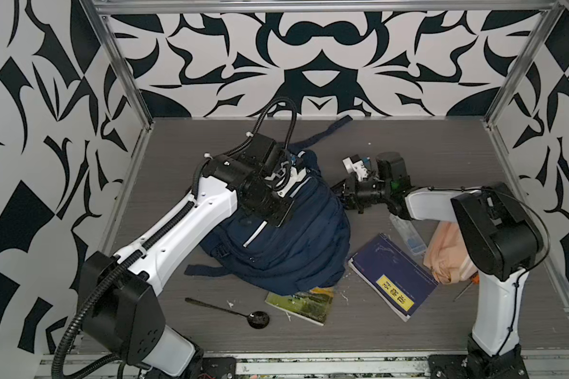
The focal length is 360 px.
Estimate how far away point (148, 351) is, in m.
0.478
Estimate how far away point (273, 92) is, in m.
1.213
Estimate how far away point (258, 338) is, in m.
0.805
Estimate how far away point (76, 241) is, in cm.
90.9
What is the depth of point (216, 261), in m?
0.875
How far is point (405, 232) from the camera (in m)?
0.960
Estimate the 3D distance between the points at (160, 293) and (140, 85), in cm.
88.4
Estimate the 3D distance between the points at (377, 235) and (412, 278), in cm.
13.6
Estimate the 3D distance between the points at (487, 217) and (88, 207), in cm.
94.7
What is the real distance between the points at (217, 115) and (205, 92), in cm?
9.7
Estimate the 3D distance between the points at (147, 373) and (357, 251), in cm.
53.0
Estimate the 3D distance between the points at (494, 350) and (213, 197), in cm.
54.8
